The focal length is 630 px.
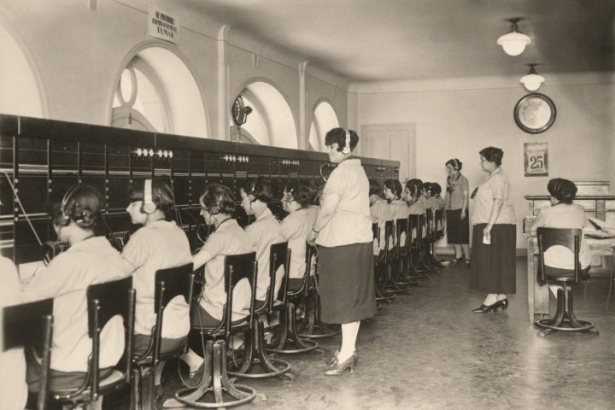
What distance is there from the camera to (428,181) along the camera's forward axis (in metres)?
11.1

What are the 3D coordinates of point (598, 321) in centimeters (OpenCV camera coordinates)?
(264, 106, 572)

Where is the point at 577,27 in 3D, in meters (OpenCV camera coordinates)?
(3.12, -2.05, 7.26)

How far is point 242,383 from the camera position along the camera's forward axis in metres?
4.03

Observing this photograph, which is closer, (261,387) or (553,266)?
(261,387)

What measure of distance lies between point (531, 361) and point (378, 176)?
580 cm

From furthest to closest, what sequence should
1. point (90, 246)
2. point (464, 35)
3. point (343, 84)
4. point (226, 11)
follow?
point (343, 84) > point (464, 35) > point (226, 11) > point (90, 246)

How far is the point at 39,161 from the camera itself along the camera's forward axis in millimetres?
3410

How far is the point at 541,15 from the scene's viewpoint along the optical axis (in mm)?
6715

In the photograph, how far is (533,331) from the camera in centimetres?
532

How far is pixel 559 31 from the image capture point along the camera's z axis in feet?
24.4

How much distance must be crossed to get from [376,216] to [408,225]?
90 cm

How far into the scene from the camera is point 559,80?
10500 millimetres

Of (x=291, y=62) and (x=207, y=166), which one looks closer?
(x=207, y=166)

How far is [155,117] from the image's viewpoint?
6.63m

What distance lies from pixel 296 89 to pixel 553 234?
4.85 metres

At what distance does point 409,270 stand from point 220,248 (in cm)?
524

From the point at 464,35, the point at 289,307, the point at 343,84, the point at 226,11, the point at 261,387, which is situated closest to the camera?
the point at 261,387

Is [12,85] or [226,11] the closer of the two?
[12,85]

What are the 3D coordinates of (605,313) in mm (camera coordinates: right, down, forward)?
(2861, 1047, 6043)

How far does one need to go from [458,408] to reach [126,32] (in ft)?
12.8

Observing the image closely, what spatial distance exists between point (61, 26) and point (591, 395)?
14.0 ft

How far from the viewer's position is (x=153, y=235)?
10.3 ft
